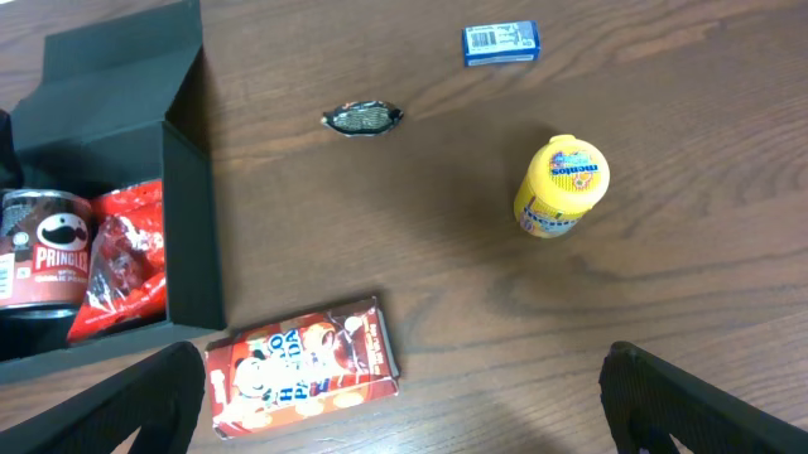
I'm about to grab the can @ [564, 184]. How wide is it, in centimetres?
5.5 cm
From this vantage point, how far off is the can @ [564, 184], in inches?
11.5 in
